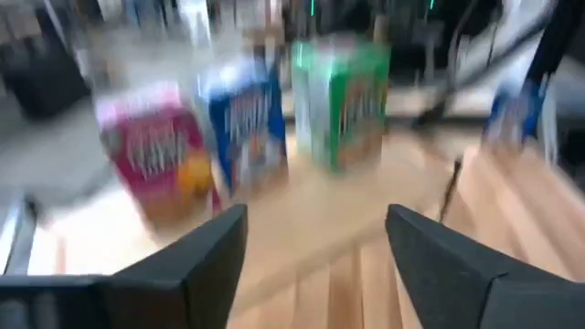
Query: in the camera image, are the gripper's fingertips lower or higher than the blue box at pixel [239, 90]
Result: In the camera image, the gripper's fingertips appear lower than the blue box at pixel [239, 90].
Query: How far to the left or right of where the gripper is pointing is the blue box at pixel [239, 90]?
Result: Close to 2.3 inches left.
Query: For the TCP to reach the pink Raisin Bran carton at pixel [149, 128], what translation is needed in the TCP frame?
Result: 4.9 inches left, 0.2 inches up and 5.2 inches forward in the gripper frame.
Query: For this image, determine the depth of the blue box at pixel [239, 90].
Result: 10.2 inches from the camera.
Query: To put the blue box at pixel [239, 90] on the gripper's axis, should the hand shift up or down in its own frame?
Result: In gripper coordinates, pointing straight at the blue box at pixel [239, 90] requires the gripper to move up.
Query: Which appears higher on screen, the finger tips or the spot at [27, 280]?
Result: The finger tips are higher in the picture.
